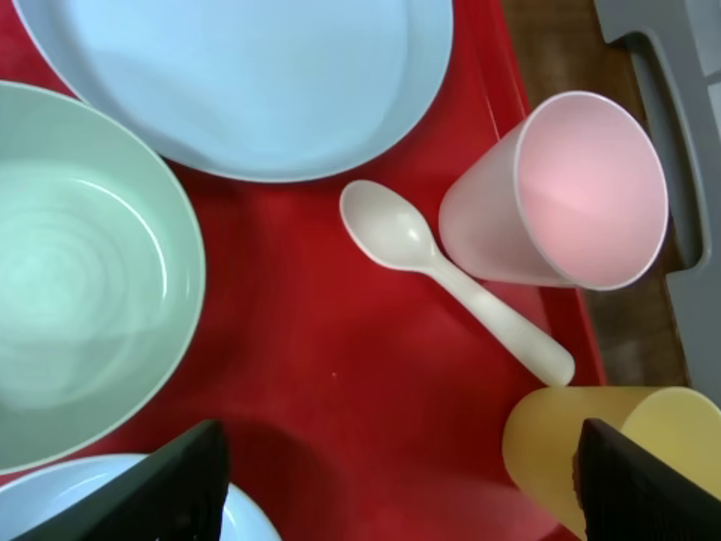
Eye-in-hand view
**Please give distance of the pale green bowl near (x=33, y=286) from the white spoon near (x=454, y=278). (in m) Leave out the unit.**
0.177

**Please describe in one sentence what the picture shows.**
A wrist or gripper camera looks down at a red surface holding pastel-coloured dishes, cups and a white spoon.

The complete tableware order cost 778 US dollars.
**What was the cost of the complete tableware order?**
778 US dollars

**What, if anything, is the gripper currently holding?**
Nothing

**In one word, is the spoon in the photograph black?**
No

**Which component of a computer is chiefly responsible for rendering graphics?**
The graphics processing unit (GPU)

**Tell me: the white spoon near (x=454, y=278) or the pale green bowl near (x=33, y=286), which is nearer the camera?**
pale green bowl

